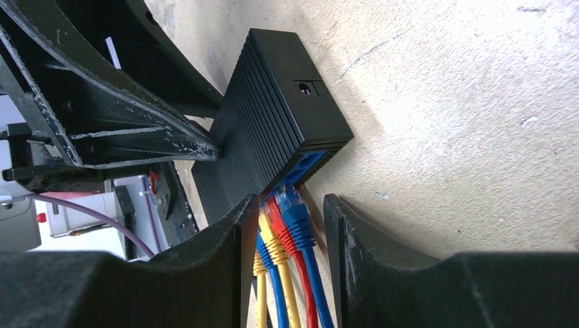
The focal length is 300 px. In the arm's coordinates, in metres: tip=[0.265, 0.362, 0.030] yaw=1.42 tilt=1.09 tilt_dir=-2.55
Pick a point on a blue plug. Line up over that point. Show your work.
Blue plug: pixel (298, 220)
Going straight down, the gripper lands at: (303, 218)
Offset right in the picture ≈ -0.003 m
Offset up in the picture ≈ -0.001 m
Picture right, in the arm's axes = (cos(yaw), sin(yaw)) = (cos(1.42), sin(1.42)) = (0.150, 0.989)
Picture up, in the arm's axes = (-sin(yaw), cos(yaw)) = (-0.989, 0.150)
Move = offset right × picture right + offset up × picture up = -0.003 × (0.150, 0.989) + (-0.001) × (-0.989, 0.150) = (0.001, -0.003) m
New position = tip + move = (0.265, 0.362) + (0.001, -0.003) = (0.266, 0.359) m
Length of the move = √(0.001² + (-0.003)²) = 0.003 m
Already lined up (within 0.02 m)? 0.003 < 0.02, so yes
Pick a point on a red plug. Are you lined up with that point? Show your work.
Red plug: pixel (276, 215)
Going straight down, the gripper lands at: (303, 218)
Offset right in the picture ≈ -0.018 m
Offset up in the picture ≈ -0.002 m
Picture right, in the arm's axes = (cos(yaw), sin(yaw)) = (cos(1.42), sin(1.42)) = (0.150, 0.989)
Picture up, in the arm's axes = (-sin(yaw), cos(yaw)) = (-0.989, 0.150)
Move = offset right × picture right + offset up × picture up = -0.018 × (0.150, 0.989) + (-0.002) × (-0.989, 0.150) = (-0.001, -0.018) m
New position = tip + move = (0.265, 0.362) + (-0.001, -0.018) = (0.264, 0.344) m
Length of the move = √((-0.001)² + (-0.018)²) = 0.018 m
Lined up (within 0.02 m)? 0.018 < 0.02, so yes
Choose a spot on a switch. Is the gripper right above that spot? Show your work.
Switch: pixel (273, 116)
Going straight down, the gripper lands at: (303, 218)
Offset right in the picture ≈ 0.001 m
Offset up in the picture ≈ 0.051 m
Picture right, in the arm's axes = (cos(yaw), sin(yaw)) = (cos(1.42), sin(1.42)) = (0.150, 0.989)
Picture up, in the arm's axes = (-sin(yaw), cos(yaw)) = (-0.989, 0.150)
Move = offset right × picture right + offset up × picture up = 0.001 × (0.150, 0.989) + 0.051 × (-0.989, 0.150) = (-0.050, 0.009) m
New position = tip + move = (0.265, 0.362) + (-0.050, 0.009) = (0.215, 0.371) m
Length of the move = √((-0.050)² + 0.009²) = 0.051 m
Lined up (within 0.02 m)? 0.051 ≥ 0.02, so no
